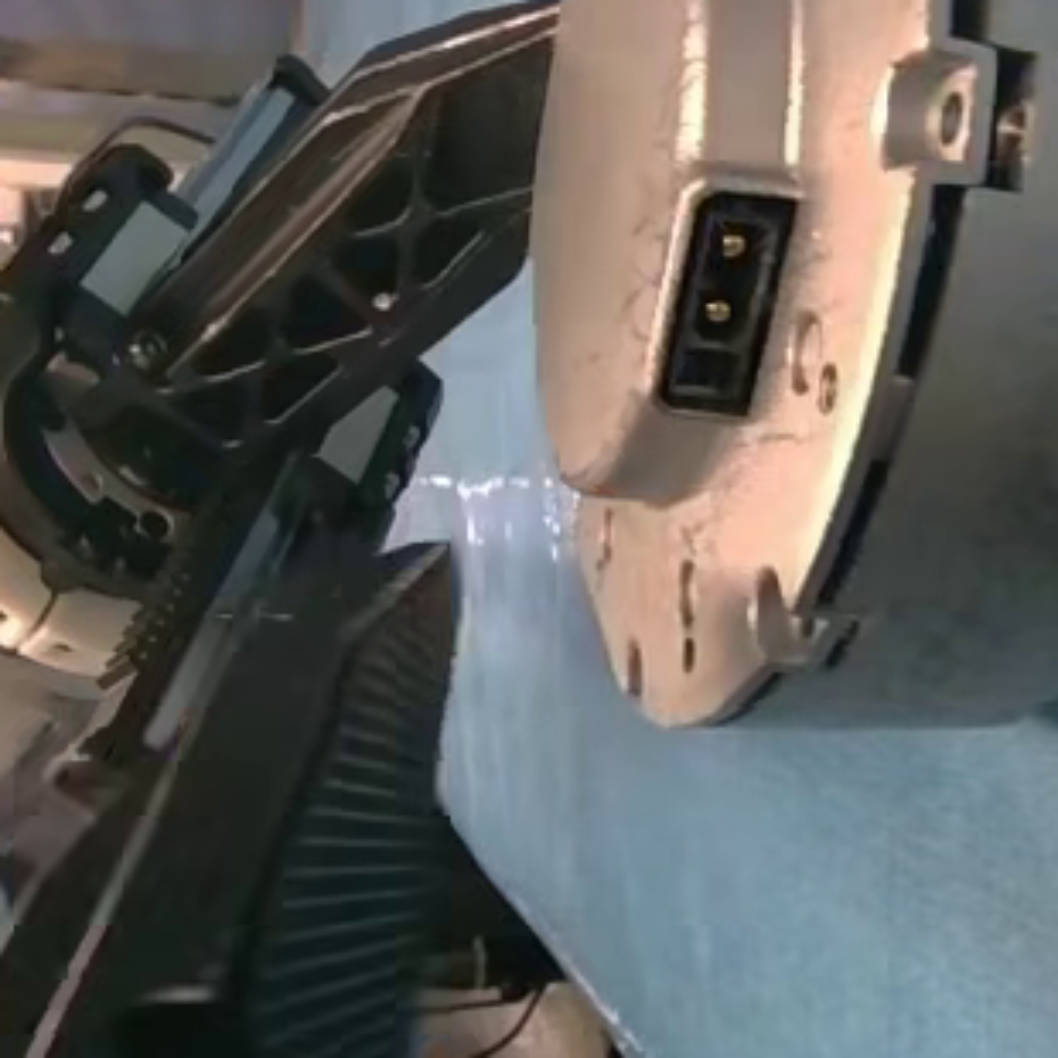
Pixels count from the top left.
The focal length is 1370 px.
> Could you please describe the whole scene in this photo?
A dark robotic gripper with a ribbed finger reaches in from the left side of the view. To the right is a pale metallic housing with a connector on its face, next to a light blue surface. Parts of other equipment can be seen in the background on the left.
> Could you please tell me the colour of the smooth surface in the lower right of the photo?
Light blue
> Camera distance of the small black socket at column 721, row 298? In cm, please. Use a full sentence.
The small black socket at column 721, row 298 has a depth from the camera of 9.7 centimeters.
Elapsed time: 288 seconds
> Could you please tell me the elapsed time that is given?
288 seconds
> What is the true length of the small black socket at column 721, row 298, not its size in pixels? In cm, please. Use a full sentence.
The maximum extent of the small black socket at column 721, row 298 is roughly 1.7 centimeters.
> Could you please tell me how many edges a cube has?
12 edges
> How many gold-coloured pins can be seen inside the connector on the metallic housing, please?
Two
